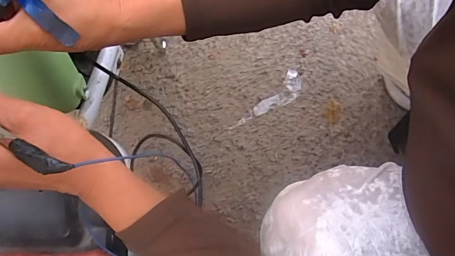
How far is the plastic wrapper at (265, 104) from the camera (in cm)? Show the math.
Opposite edges: (230, 130), (294, 69)
Physical size: about 18.9 cm
Size in pixels = sqrt((294 - 230)^2 + (130 - 69)^2) = 88 px
Focal length: about 360 px
Distance = focal length * physical size / size in pixels = 360 * 18.9 / 88 = 77.3 cm
